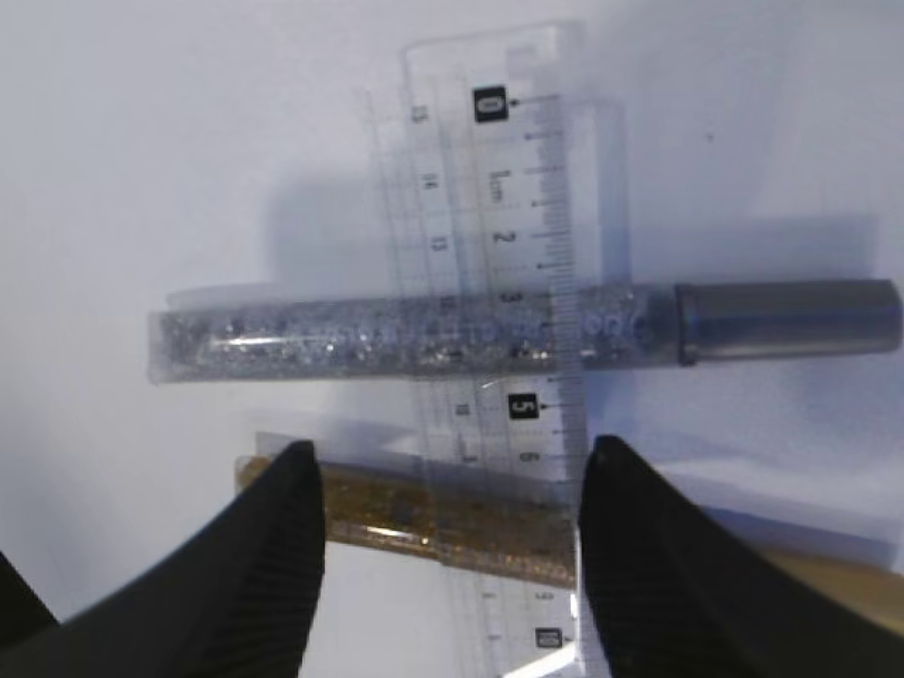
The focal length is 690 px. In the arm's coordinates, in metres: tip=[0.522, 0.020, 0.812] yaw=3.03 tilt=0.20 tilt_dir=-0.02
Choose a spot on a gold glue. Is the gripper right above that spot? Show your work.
Gold glue: pixel (438, 516)
Where the gripper would land: (460, 413)
Error right in the image: about -0.003 m
Error up in the image: about -0.022 m
Image right, in the arm's axes = (cos(yaw), sin(yaw)) = (cos(3.03), sin(3.03)) = (-0.994, 0.111)
Image up, in the arm's axes = (-sin(yaw), cos(yaw)) = (-0.111, -0.994)
Move = error right * image right + error up * image up = -0.003 * (-0.994, 0.111) + (-0.022) * (-0.111, -0.994) = (0.005, 0.022) m
New position = tip + move = (0.522, 0.020) + (0.005, 0.022) = (0.527, 0.042) m
Distance to move = sqrt(0.005^2 + 0.022^2) = 0.023 m
Lined up (within 0.02 m)? 0.023 >= 0.02, so no
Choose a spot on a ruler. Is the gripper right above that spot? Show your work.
Ruler: pixel (530, 353)
Where the gripper would land: (460, 413)
Error right in the image: about 0.013 m
Error up in the image: about 0.016 m
Image right, in the arm's axes = (cos(yaw), sin(yaw)) = (cos(3.03), sin(3.03)) = (-0.994, 0.111)
Image up, in the arm's axes = (-sin(yaw), cos(yaw)) = (-0.111, -0.994)
Move = error right * image right + error up * image up = 0.013 * (-0.994, 0.111) + 0.016 * (-0.111, -0.994) = (-0.015, -0.014) m
New position = tip + move = (0.522, 0.020) + (-0.015, -0.014) = (0.507, 0.006) m
Distance to move = sqrt((-0.015)^2 + (-0.014)^2) = 0.021 m
Lined up (within 0.02 m)? 0.021 >= 0.02, so no
